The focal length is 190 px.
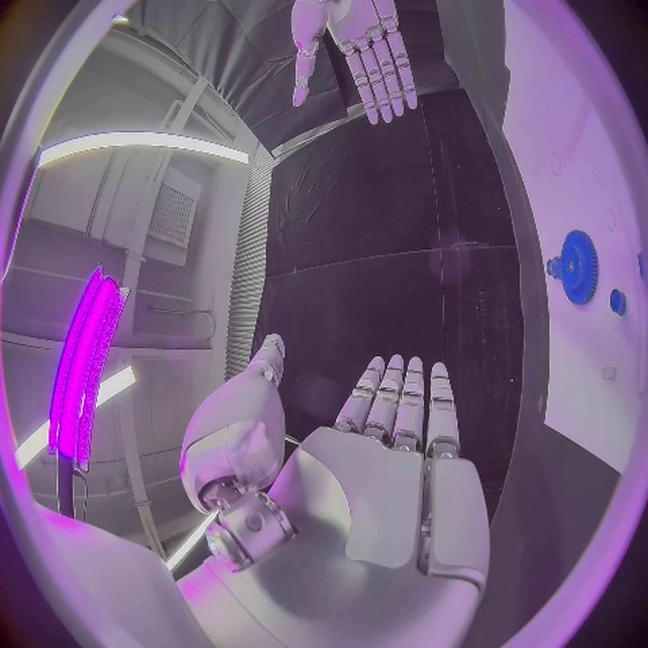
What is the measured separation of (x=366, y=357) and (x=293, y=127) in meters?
1.268

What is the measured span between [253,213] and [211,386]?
1.252m

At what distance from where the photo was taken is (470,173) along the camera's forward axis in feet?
1.790

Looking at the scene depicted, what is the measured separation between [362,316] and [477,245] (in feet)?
1.777

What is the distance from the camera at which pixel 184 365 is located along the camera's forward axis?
1.353 m

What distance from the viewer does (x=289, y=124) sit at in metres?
0.943

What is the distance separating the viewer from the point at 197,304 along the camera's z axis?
4.815 ft

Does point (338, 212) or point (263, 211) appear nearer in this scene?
point (338, 212)

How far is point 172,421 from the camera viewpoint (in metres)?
1.102

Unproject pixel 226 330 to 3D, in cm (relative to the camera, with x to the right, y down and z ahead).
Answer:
(-84.3, 3.3, 139.5)

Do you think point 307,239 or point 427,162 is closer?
point 427,162

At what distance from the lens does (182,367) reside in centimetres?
132.6

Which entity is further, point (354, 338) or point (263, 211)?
point (263, 211)

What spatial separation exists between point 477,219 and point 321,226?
0.741 metres

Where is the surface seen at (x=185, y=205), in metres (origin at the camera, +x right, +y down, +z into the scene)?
(-1.411, -0.952, 1.358)

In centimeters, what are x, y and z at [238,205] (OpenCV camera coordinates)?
(-82.3, -88.4, 144.7)

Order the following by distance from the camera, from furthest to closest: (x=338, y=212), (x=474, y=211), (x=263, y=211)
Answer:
(x=263, y=211)
(x=338, y=212)
(x=474, y=211)

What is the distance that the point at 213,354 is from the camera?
141.6cm

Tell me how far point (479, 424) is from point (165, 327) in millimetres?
2168

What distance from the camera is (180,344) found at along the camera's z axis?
4.538 ft

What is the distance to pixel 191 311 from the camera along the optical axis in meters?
1.456

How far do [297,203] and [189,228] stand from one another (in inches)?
49.76

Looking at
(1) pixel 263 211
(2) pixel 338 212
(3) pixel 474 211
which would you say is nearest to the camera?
(3) pixel 474 211
